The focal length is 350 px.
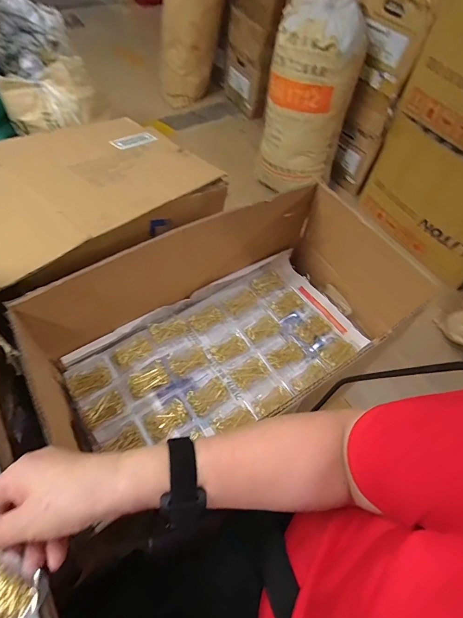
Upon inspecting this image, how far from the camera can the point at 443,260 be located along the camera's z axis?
5.212 ft

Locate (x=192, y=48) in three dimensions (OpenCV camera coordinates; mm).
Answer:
(-247, -1638, 2179)

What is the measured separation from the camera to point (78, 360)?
25.90 inches

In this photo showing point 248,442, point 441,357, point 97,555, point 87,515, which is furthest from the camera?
point 441,357

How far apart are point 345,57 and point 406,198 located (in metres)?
0.628

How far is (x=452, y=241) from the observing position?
4.904 feet

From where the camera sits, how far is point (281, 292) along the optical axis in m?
0.810

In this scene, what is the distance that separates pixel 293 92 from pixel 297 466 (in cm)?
161.2

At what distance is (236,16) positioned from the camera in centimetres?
219.3

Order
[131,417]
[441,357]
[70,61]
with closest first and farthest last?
[131,417]
[70,61]
[441,357]

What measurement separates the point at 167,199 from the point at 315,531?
0.595m

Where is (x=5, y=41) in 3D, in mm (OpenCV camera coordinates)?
(-822, -971, 1259)

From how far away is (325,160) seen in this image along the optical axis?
171.6 centimetres

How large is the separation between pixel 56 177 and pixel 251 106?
208.7 cm

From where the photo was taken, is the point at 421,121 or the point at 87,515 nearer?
the point at 87,515

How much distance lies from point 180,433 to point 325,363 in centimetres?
31.0

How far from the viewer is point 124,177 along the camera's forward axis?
71.4cm

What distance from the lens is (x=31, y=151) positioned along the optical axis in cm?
70.7

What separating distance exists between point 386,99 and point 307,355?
1469mm

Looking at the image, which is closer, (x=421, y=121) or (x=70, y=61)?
(x=70, y=61)

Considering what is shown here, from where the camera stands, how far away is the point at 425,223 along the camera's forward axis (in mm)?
1549

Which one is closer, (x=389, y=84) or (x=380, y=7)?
(x=380, y=7)

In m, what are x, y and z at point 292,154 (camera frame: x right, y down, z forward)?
(0.284, -0.716, 1.610)
